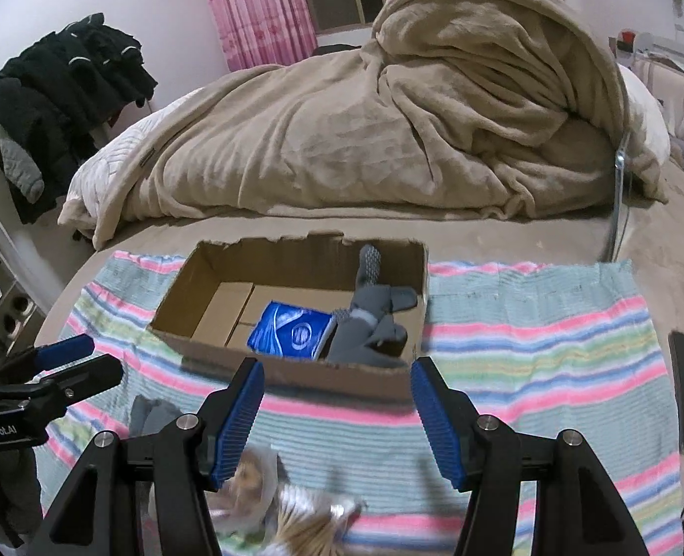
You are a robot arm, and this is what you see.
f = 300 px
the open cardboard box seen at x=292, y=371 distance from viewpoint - 22.0 cm.
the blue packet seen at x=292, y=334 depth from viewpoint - 26.8 cm.
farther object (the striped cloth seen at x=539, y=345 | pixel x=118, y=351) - Pixel x=118, y=351.
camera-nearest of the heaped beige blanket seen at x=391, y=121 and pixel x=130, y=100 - The heaped beige blanket seen at x=391, y=121.
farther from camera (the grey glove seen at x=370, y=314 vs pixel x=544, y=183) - Pixel x=544, y=183.
